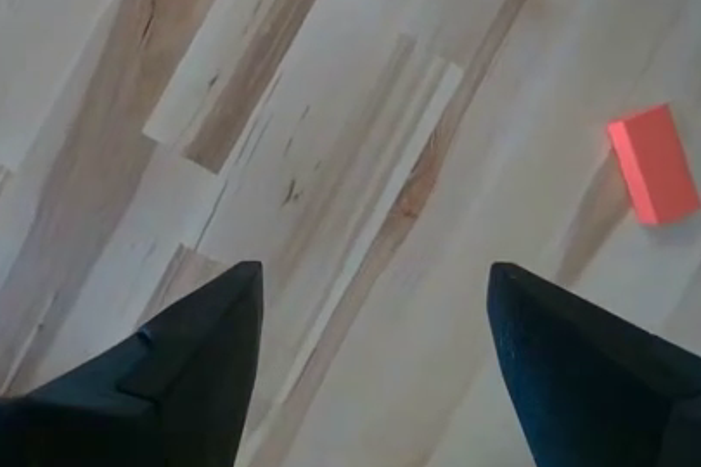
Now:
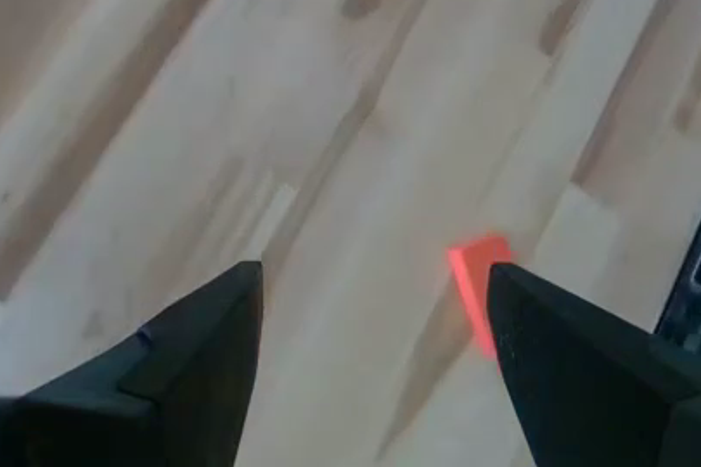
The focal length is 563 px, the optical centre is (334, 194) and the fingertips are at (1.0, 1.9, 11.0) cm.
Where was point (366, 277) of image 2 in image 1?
[529, 151]
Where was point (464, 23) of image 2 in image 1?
out of view
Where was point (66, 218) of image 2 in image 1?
[263, 102]
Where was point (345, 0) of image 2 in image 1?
out of view
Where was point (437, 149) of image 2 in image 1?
[598, 25]
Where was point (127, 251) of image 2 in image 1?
[315, 130]
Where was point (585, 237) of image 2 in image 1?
out of view
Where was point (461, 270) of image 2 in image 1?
[622, 143]
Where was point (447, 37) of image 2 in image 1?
out of view
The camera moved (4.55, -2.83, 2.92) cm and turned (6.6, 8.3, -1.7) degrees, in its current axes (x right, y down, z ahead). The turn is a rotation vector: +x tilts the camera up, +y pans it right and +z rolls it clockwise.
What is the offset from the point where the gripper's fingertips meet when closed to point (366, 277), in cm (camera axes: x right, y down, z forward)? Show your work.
In image 1: (529, 151)
Lens distortion: small
With the camera's turn undone = (529, 151) rotated by (-6.6, -8.3, 1.7) degrees = (441, 221)
Disparity in x = 441 - 366 = 75 px
Pixels from centre = 441 - 334 = 107 px
Depth = (focal length · move right - pixels from centre · move ahead) / disparity = (563 · 4.55 - 107 · 2.92) / 75 = (2561.65 - 312.44) / 75 = 2249.21 / 75 = 30.0 cm
Right of the camera = (x - centre x) · depth / focal length = (366 - 334) · 30.0 / 563 = 1.7 cm
Down from the camera = (y - centre y) · depth / focal length = (277 - 194) · 30.0 / 563 = 4.4 cm
From the fingertips = (right, down, depth) - fingertips = (1.7, 4.4, 30.0) - (1.0, 1.9, 11.0) = (0.7, 2.5, 19.0) cm
Between the fingers? no
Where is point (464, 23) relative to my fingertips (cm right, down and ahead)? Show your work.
In image 1: out of view, so can't triangulate
Depth by eye ≈ 31.5 cm
Right of the camera = (x - centre x) · depth / focal length = (464 - 334) · 31.5 / 563 = 7.3 cm
Down from the camera = (y - centre y) · depth / focal length = (23 - 194) · 31.5 / 563 = -9.6 cm
From the fingertips = (right, down, depth) - fingertips = (7.3, -9.6, 31.5) - (1.0, 1.9, 11.0) = (6.3, -11.5, 20.5) cm
Between the fingers? no
